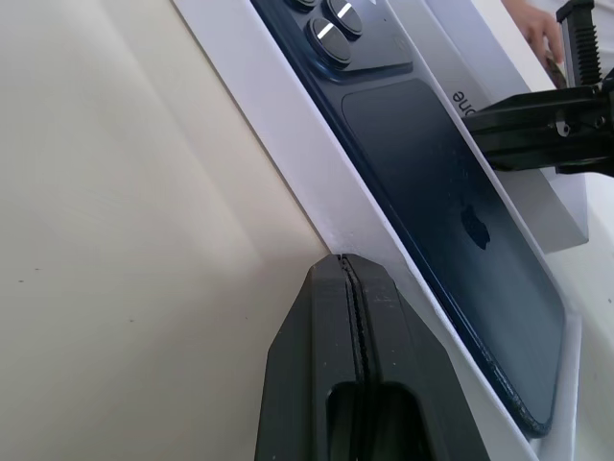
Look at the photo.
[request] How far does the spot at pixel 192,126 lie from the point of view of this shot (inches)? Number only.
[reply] 4.0
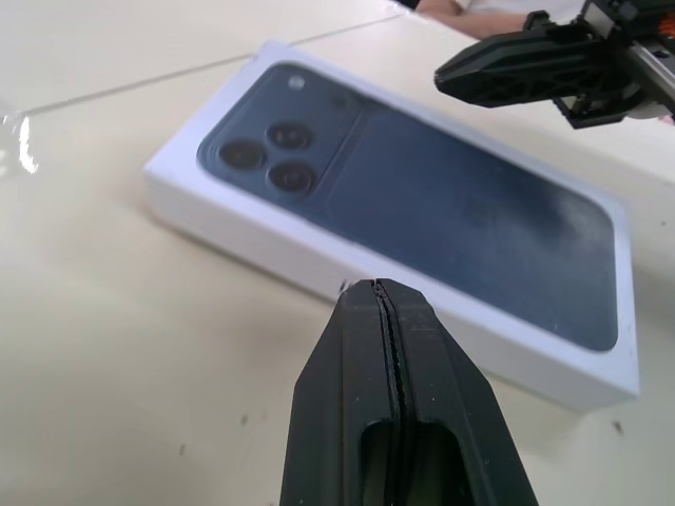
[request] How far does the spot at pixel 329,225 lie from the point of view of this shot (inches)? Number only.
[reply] 5.1
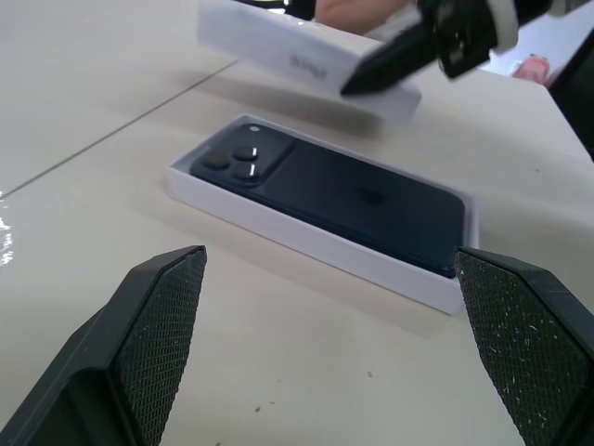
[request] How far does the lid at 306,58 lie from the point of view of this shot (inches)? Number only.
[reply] 10.2
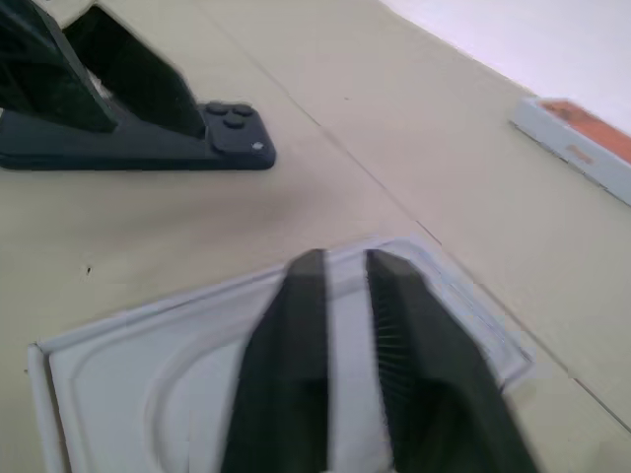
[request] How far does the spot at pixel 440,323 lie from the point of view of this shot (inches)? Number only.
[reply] 2.7
